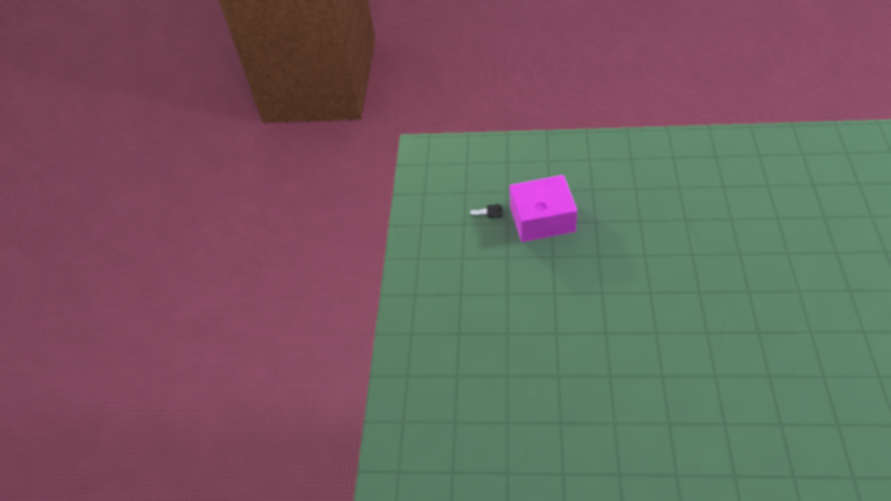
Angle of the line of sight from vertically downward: 39 deg
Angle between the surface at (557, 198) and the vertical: 90 deg
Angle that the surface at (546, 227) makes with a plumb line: 0 deg
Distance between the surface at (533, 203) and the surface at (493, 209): 7 centimetres
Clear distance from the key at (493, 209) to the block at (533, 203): 1 centimetre
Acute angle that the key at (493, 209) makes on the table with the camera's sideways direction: 0 deg
